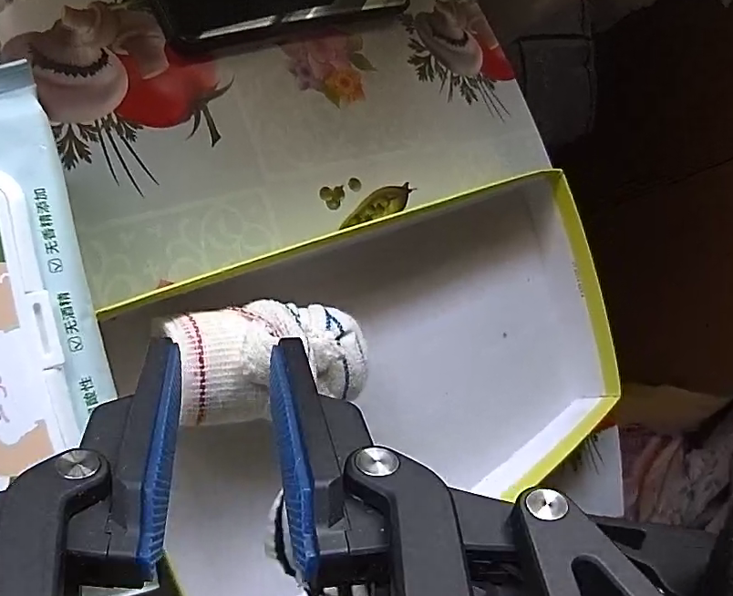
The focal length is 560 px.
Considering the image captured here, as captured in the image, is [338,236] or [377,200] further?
[377,200]

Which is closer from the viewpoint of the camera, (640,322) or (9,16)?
(9,16)

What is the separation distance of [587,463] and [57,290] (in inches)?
14.15

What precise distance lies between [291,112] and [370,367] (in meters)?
0.13

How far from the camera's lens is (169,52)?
0.749 feet

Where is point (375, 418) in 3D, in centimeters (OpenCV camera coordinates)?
(0.6, 5.7, 26.3)

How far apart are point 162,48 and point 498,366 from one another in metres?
0.24

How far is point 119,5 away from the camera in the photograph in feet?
0.71

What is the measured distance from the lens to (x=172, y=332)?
0.595 feet

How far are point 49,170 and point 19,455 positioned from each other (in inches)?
3.26

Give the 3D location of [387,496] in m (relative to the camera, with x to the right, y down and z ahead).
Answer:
(0.004, 0.030, 0.081)

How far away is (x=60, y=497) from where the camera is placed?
0.07 metres

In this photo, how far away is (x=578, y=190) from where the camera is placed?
1.02 meters

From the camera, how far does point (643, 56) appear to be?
2.664 feet

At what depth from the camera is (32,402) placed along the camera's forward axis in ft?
0.41

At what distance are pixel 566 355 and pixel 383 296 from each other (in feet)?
0.51

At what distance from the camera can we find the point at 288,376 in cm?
11.3

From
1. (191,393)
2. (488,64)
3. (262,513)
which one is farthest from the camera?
(488,64)

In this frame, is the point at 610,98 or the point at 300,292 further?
the point at 610,98

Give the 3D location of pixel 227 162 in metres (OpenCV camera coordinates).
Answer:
(-0.061, -0.060, 0.239)

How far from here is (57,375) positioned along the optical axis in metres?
0.13

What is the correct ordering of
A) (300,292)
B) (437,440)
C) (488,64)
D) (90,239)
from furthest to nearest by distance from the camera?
(488,64) > (437,440) > (300,292) > (90,239)

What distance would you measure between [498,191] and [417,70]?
0.09 metres
